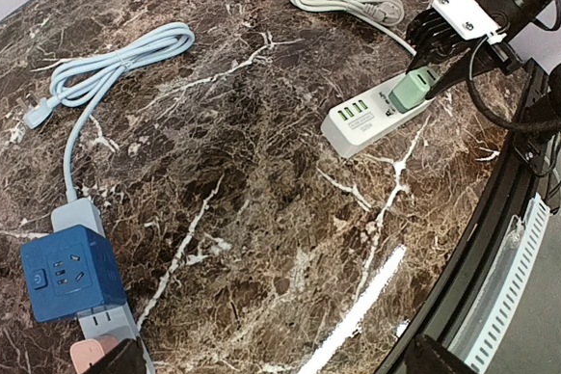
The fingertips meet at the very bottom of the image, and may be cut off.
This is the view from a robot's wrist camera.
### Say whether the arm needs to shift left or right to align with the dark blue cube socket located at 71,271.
left

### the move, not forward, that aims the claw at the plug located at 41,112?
10.0 in to the left; 1.6 in up

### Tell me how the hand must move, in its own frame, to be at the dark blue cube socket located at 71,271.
5.5 in to the left; 1.8 in down; 3.5 in forward

